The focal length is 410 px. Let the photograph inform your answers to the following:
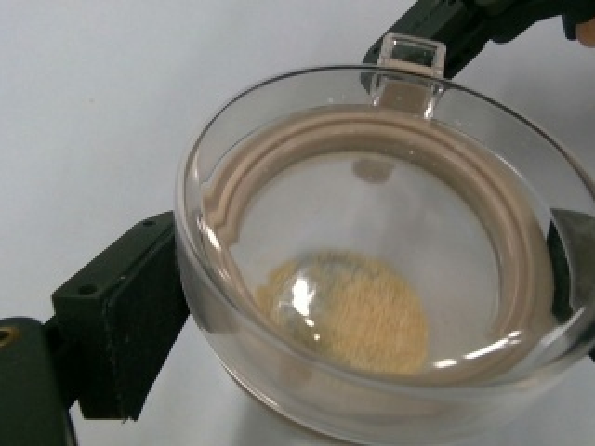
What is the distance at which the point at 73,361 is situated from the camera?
0.070 meters

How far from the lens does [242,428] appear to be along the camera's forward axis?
154 millimetres

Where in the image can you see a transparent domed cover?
(396, 231)

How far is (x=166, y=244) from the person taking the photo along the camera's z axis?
0.085 m

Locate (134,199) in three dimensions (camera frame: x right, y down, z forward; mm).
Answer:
(-78, -11, 200)

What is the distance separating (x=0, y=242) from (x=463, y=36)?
208 mm

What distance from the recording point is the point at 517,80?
0.786 ft

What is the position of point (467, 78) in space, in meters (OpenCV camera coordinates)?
(0.104, -0.088, 0.239)

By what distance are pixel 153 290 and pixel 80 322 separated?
0.049ft

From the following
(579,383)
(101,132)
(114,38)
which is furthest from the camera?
(114,38)

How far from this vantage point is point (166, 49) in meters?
0.247

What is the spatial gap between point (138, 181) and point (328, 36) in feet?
0.483

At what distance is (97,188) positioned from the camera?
0.202 m

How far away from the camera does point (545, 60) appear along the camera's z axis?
0.817 feet

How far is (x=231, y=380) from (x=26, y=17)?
252 millimetres

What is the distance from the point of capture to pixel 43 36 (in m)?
0.250

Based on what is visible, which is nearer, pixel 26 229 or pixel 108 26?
pixel 26 229

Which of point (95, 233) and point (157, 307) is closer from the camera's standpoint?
point (157, 307)
